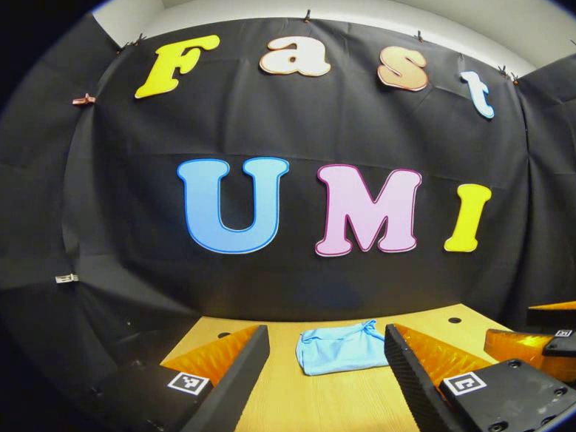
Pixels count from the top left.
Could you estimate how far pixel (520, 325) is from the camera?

around 0.570 m

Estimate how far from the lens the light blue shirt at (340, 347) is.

around 0.620 m

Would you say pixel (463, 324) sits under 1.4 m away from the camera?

yes

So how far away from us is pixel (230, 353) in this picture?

around 0.105 m

